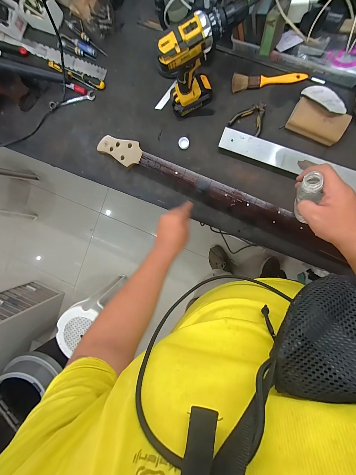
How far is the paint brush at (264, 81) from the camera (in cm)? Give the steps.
Opposite edges: (231, 79), (308, 78)
True size across the line of sight ≈ 20.8 cm
Size in pixels = √((308 − 231)² + (79 − 78)²) = 77 px
Focal length ≈ 200 px
Depth = focal length × true size ÷ size in pixels = 200 × 20.8 ÷ 77 = 54.0 cm
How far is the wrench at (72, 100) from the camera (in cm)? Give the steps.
Opposite edges: (49, 105), (95, 95)
True size across the line of sight ≈ 15.2 cm
Size in pixels = √((95 − 49)² + (105 − 95)²) = 47 px
Depth = focal length × true size ÷ size in pixels = 200 × 15.2 ÷ 47 = 64.7 cm
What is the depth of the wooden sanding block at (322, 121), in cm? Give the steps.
Opposite edges: (292, 111), (344, 132)
True size across the line of sight ≈ 14.5 cm
Size in pixels = √((344 − 292)² + (132 − 111)²) = 56 px
Depth = focal length × true size ÷ size in pixels = 200 × 14.5 ÷ 56 = 51.8 cm
